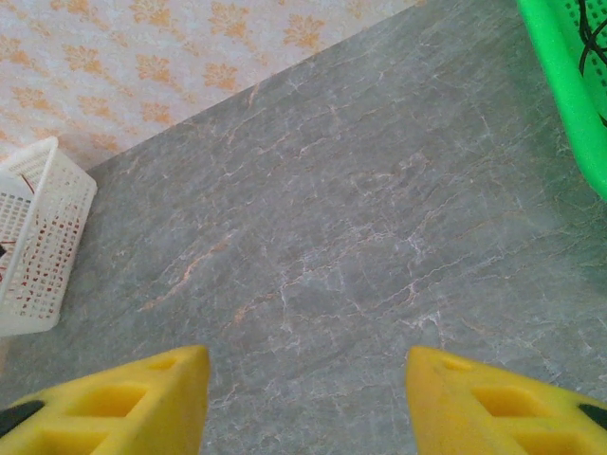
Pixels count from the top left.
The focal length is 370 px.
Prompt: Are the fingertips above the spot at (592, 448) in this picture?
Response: Yes.

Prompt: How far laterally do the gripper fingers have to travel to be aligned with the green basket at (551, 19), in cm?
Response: Roughly 16 cm to the right for the green basket at (551, 19).

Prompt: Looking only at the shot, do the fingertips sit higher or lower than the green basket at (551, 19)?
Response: The fingertips are lower in the shot.

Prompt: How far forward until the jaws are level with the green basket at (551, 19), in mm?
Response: 207 mm ahead.

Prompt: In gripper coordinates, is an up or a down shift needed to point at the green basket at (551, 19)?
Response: In the tool frame, pointing straight at the green basket at (551, 19) requires the gripper to move up.

